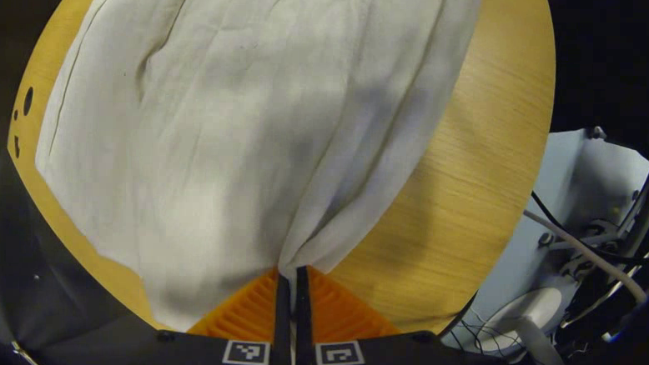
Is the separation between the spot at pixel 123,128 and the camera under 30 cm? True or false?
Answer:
True
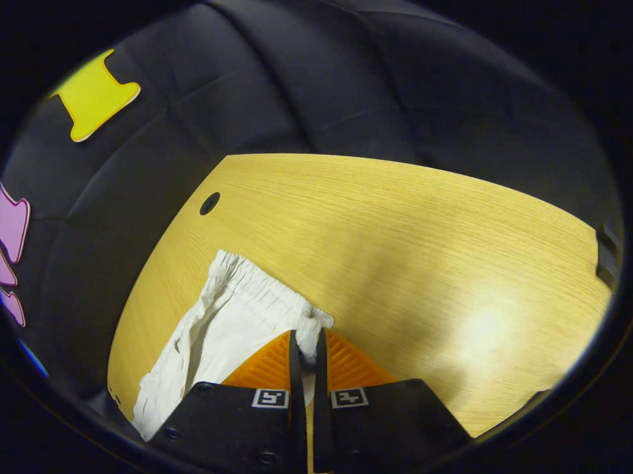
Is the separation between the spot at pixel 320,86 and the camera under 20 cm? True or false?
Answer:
False
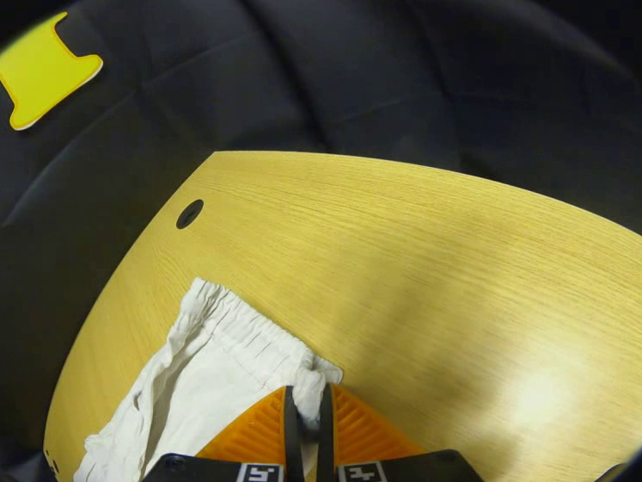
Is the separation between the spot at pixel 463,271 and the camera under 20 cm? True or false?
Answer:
True
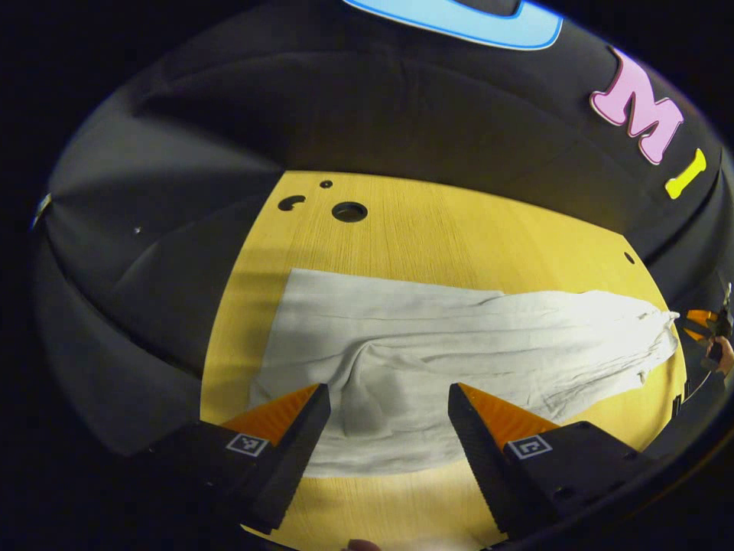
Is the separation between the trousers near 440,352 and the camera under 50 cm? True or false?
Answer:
True
